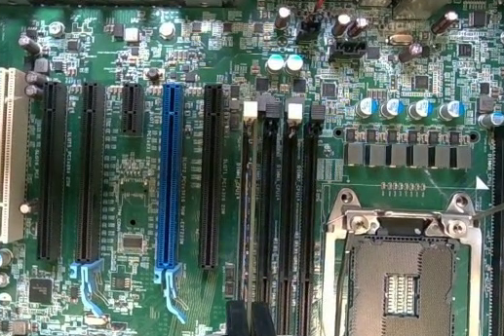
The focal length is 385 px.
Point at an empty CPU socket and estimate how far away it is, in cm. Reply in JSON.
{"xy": [403, 290], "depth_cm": 18.9}
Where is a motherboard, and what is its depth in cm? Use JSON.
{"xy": [139, 211], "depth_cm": 19.8}
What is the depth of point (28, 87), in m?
0.190
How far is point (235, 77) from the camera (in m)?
0.197
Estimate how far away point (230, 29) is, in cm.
19.7
